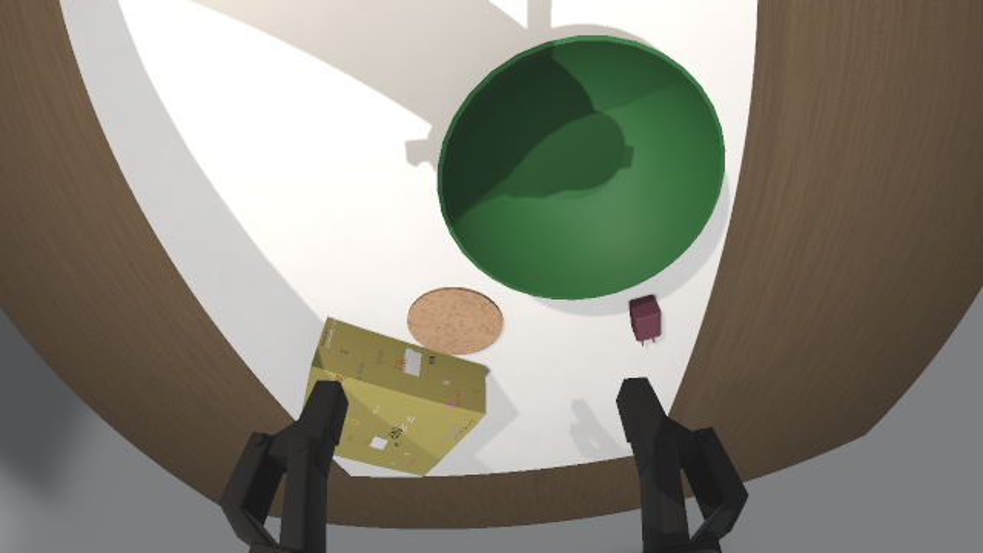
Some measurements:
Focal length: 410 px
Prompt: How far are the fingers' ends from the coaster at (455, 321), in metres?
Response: approx. 0.274 m

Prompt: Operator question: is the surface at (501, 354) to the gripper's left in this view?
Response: no

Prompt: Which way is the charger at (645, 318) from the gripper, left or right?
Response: right

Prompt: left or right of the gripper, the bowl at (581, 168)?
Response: right

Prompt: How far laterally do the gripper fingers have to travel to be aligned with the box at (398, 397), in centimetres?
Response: left 8.5 cm

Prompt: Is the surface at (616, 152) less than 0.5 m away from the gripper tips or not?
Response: yes

